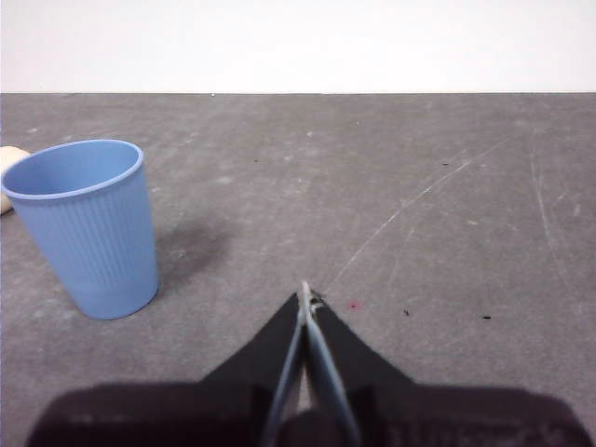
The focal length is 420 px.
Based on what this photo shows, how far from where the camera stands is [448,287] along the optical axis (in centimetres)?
30.7

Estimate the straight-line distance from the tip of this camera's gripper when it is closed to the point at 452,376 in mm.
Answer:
153

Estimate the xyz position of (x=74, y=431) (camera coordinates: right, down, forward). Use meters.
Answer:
(-0.029, 0.026, 0.052)

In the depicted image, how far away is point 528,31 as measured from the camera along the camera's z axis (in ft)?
2.07

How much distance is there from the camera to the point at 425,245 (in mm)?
350

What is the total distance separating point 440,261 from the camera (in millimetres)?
332

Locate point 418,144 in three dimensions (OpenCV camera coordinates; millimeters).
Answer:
(141, -97, 523)

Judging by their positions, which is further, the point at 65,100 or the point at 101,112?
the point at 65,100

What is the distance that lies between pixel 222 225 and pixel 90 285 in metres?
0.14

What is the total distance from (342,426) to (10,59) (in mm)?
910

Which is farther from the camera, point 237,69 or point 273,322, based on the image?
point 237,69

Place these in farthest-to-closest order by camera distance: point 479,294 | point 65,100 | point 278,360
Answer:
point 65,100, point 479,294, point 278,360

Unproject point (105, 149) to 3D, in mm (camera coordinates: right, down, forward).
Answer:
(-138, -50, 292)

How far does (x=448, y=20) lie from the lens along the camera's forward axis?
636 mm

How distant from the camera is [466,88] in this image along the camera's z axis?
689mm

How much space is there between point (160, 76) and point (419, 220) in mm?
561

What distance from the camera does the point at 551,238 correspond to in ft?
1.14

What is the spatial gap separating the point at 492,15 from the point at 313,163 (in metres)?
0.38

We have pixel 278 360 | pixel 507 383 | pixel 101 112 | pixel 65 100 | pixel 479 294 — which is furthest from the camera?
pixel 65 100

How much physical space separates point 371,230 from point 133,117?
0.46m

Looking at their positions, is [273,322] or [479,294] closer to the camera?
[273,322]

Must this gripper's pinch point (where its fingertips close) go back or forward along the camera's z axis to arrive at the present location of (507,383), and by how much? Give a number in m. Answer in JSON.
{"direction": "forward", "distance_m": 0.105}

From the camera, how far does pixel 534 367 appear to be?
24.6cm

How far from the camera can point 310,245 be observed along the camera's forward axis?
357 millimetres

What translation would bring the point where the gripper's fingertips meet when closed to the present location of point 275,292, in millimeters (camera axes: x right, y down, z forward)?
(-22, 26, 175)

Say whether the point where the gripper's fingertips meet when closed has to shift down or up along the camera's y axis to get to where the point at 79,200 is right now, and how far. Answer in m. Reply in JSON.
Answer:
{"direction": "up", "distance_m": 0.038}

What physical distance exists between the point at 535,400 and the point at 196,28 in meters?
0.74
